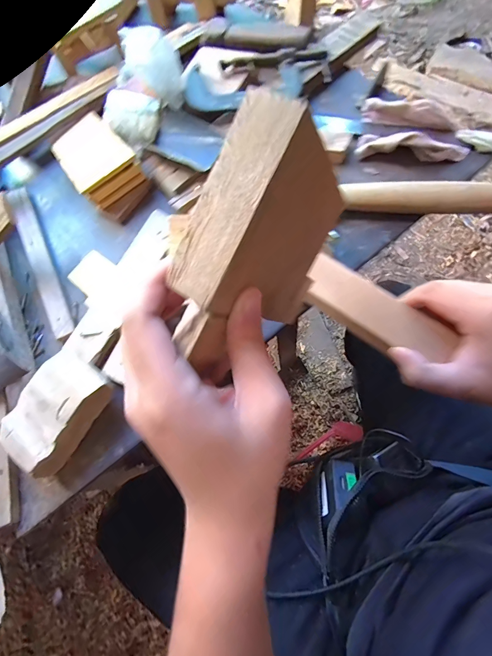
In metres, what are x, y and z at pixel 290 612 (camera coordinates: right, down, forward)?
(0.051, 0.324, 0.369)

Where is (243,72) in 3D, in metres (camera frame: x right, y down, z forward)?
(-0.003, -0.340, 0.429)

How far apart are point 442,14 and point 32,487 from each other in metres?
2.487

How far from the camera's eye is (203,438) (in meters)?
0.146

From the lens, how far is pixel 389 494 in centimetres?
37.3

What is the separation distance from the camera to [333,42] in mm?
451

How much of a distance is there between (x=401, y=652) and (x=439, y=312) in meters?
0.275

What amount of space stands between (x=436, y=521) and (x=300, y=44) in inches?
24.10

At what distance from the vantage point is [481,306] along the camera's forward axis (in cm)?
23.1

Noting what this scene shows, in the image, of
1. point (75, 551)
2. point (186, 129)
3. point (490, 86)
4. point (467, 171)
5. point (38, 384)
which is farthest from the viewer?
point (490, 86)

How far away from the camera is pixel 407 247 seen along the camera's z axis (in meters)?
1.183

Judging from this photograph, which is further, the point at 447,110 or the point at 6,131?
the point at 447,110

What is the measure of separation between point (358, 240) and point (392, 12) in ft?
7.375

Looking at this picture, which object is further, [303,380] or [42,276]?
[303,380]

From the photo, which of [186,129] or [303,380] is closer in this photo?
[186,129]

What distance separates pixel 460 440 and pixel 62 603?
0.982 m

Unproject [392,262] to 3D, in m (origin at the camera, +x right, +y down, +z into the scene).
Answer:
(0.532, -0.238, 1.174)

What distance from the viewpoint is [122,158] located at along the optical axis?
15.34 inches

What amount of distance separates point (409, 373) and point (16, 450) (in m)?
0.343

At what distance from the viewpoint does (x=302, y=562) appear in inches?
15.65

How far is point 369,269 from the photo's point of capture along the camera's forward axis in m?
1.171

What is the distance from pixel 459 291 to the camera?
246mm

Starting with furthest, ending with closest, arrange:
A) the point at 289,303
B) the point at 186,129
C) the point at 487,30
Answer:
the point at 487,30, the point at 186,129, the point at 289,303
